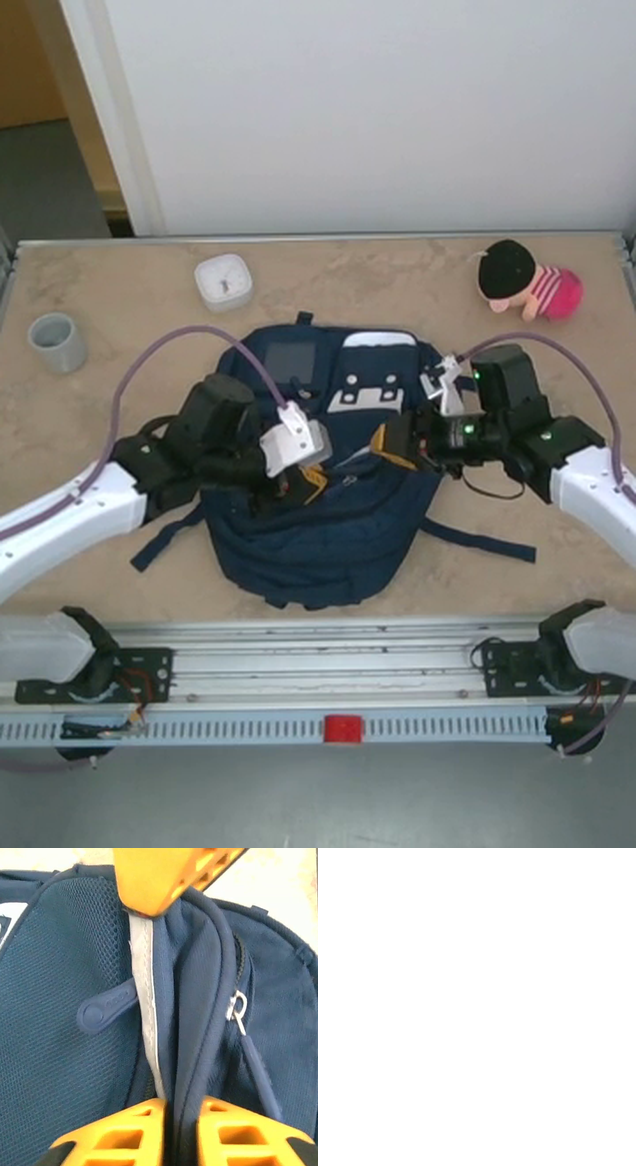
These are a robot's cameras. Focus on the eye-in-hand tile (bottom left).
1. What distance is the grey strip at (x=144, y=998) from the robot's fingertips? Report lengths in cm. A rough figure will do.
Around 4 cm to the grey strip at (x=144, y=998).
